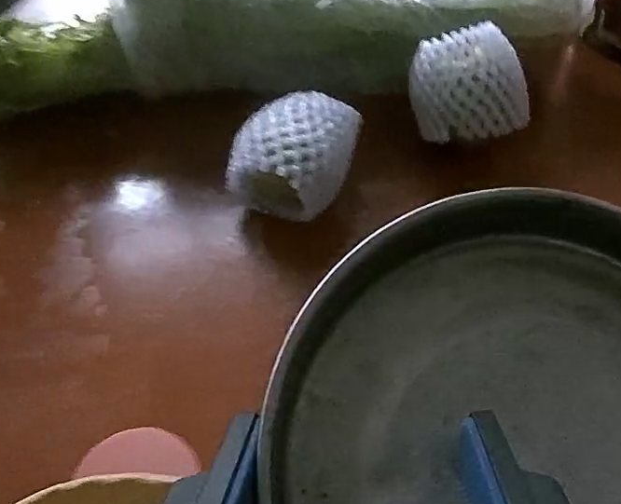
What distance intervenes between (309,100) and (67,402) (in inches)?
6.89

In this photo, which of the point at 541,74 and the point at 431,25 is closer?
the point at 431,25

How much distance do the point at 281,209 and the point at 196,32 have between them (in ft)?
0.376

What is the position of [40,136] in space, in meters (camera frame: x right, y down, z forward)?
(-0.177, -0.076, 0.340)

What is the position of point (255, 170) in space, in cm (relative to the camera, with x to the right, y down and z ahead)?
(-2.5, -3.6, 25.3)

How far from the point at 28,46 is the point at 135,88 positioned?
75mm

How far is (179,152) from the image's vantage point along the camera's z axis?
0.319 metres

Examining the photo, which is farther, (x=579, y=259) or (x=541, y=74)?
(x=541, y=74)

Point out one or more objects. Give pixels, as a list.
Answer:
- round grey metal plate (515, 421)

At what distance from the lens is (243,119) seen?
33.5 cm

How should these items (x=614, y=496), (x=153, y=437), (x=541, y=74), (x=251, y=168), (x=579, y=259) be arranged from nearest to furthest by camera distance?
(x=614, y=496) → (x=579, y=259) → (x=153, y=437) → (x=251, y=168) → (x=541, y=74)

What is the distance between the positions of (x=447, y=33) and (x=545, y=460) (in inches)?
9.29

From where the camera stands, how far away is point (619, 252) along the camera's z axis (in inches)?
5.73

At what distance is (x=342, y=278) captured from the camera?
5.38 inches

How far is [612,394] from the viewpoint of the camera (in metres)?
0.135

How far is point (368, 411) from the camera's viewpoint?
13.3cm

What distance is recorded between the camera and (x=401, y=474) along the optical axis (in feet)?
0.417

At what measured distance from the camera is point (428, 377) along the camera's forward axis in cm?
13.8
